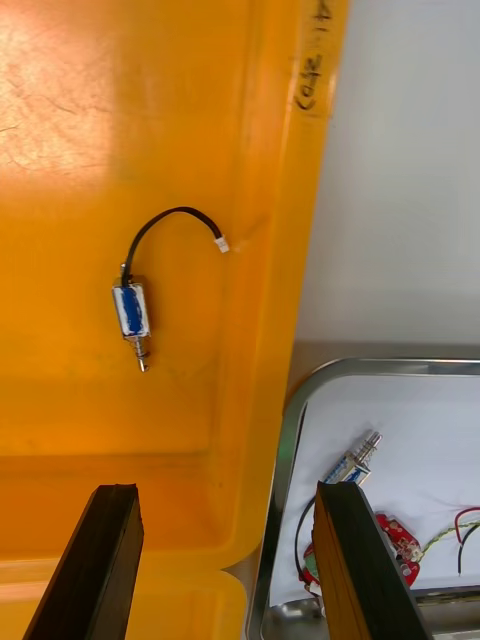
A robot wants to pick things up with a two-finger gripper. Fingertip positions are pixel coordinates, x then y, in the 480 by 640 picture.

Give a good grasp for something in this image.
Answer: [[95, 309], [169, 303]]

